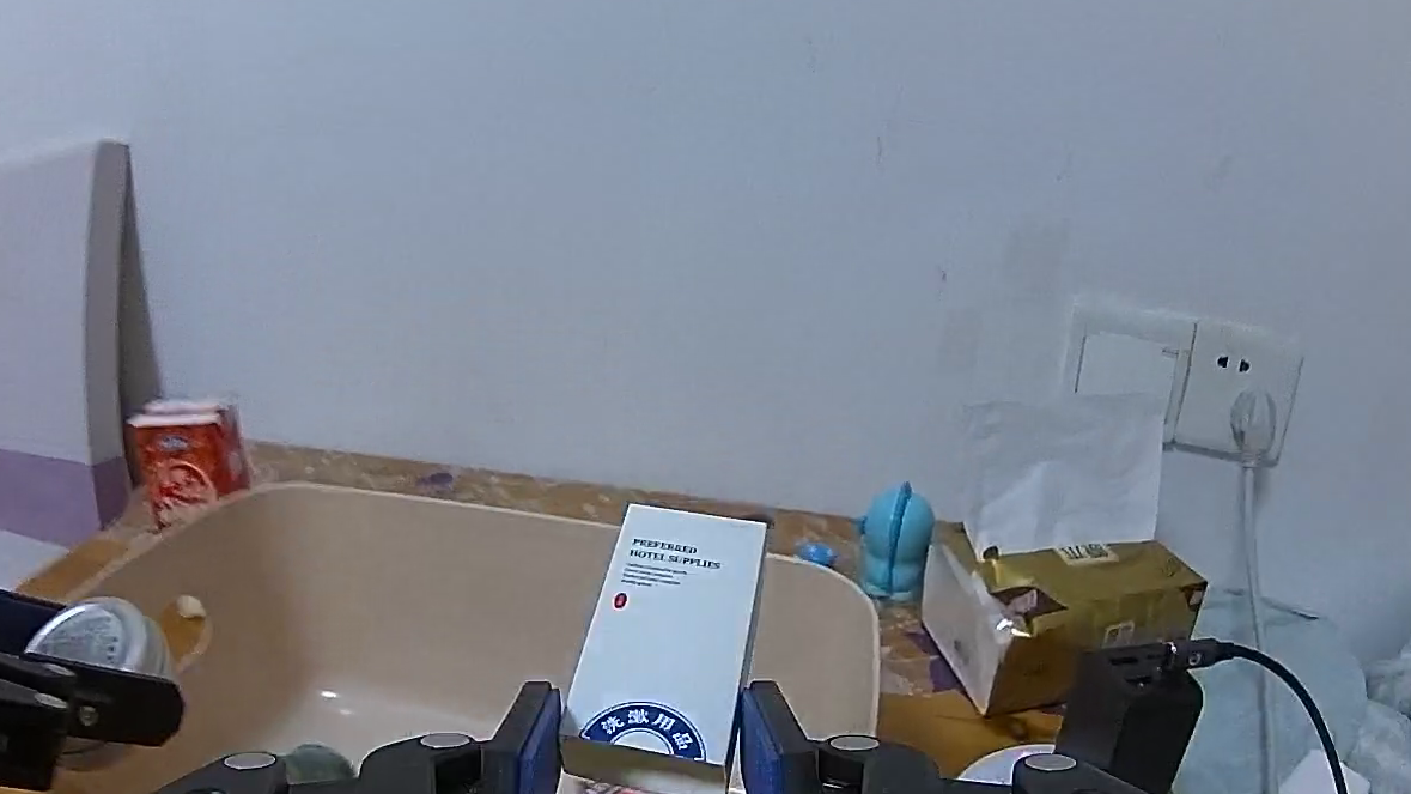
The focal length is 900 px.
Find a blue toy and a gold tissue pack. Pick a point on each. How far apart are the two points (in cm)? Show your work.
Blue toy: pixel (900, 541), depth ≈ 50.0 cm
Gold tissue pack: pixel (1080, 617), depth ≈ 39.9 cm
Gap in the image plane ≈ 7.4 cm
Depth gap = 50.0 - 39.9 = 10.1 cm
Straight-line distance = sqrt(gap in the image plane^2 + depth gap^2) = sqrt(7.4^2 + 10.1^2) = 12.5 cm
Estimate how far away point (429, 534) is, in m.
0.38
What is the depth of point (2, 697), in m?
0.14
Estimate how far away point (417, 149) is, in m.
0.60
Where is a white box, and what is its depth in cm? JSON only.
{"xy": [669, 647], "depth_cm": 14.2}
